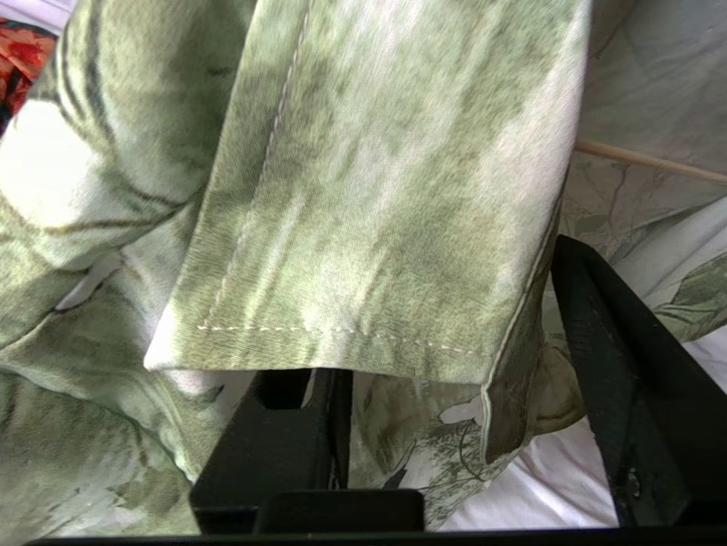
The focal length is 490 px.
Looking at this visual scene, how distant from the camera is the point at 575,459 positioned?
68.7cm

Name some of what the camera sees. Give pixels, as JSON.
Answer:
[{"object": "sleeve hem", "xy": [351, 302]}]

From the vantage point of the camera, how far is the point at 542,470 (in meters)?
0.663

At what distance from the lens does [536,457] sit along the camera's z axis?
67.1 centimetres

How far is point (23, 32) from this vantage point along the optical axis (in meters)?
0.731
